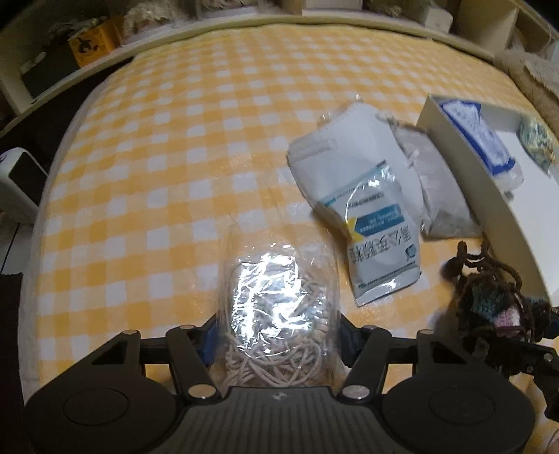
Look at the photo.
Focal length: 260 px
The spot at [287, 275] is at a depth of 141 mm.
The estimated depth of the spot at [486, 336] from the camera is 129 mm.
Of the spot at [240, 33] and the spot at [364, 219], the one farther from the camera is the spot at [240, 33].
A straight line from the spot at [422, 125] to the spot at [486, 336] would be 259 mm long.
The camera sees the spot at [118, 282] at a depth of 181 mm.
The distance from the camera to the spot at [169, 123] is 250 mm.
